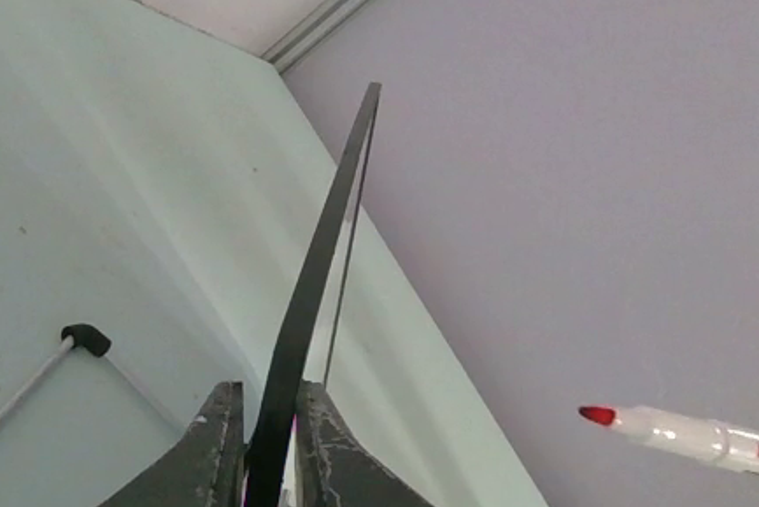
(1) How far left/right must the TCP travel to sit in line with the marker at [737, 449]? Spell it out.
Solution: Right: ten centimetres
